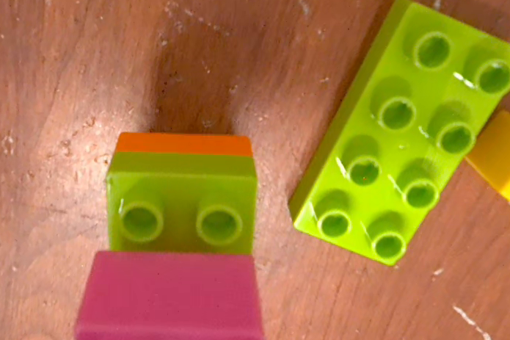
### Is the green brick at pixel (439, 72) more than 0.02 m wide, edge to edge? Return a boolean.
true

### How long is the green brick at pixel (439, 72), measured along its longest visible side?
approximately 0.062 m

